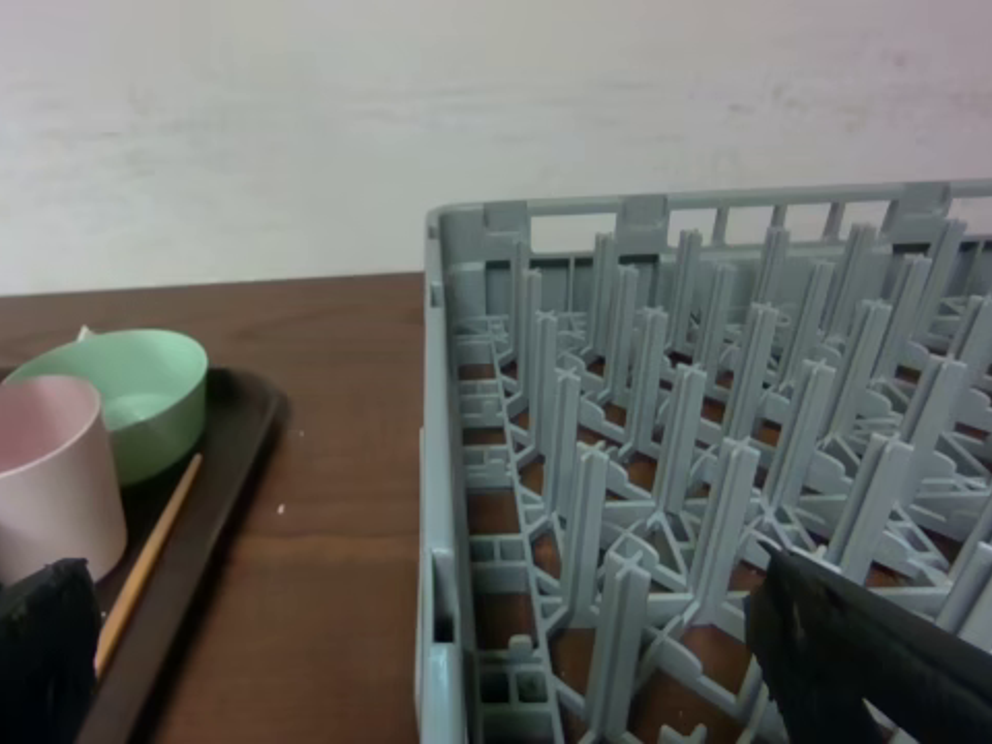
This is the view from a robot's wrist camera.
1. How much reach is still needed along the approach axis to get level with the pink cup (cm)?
14.4 cm.
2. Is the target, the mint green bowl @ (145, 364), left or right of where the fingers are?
Left.
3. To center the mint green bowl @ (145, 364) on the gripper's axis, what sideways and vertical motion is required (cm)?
17.6 cm to the left, 10.6 cm down.
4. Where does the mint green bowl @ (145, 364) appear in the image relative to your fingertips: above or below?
Above.
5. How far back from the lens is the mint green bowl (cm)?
43.4 cm.
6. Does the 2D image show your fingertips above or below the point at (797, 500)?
Below.
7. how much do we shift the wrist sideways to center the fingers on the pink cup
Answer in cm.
14.9 cm to the left.
